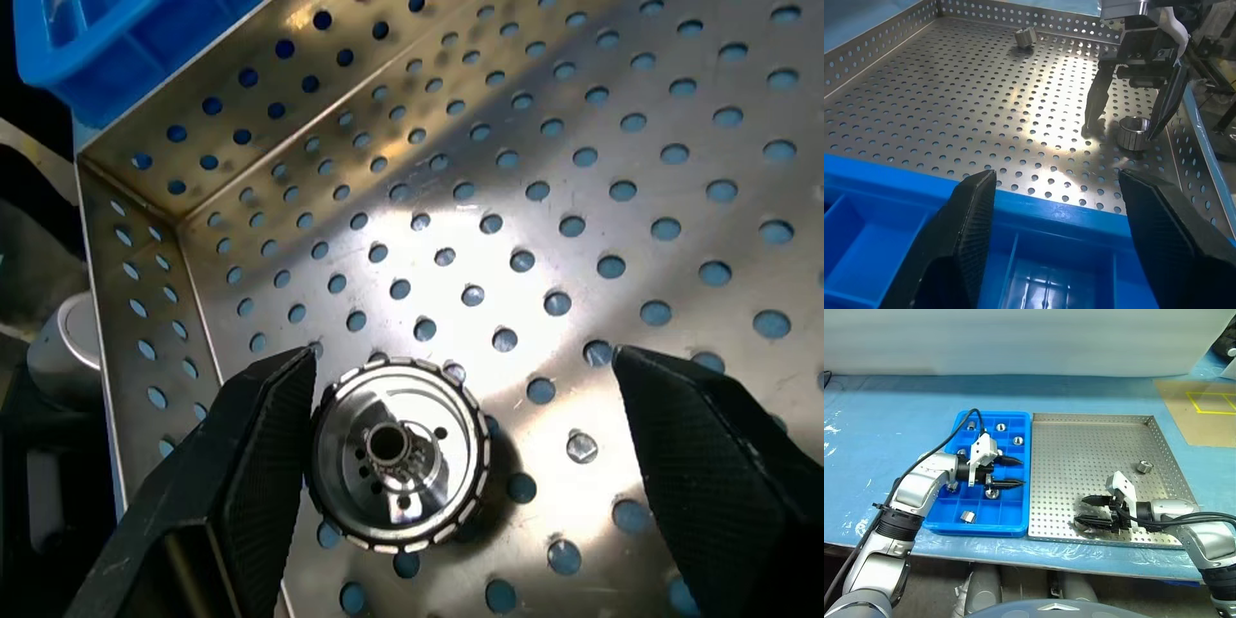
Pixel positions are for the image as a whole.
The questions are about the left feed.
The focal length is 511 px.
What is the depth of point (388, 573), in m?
0.115
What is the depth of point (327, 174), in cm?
17.5
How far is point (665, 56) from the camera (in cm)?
14.1
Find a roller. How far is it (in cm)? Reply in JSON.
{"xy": [398, 468], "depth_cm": 9.1}
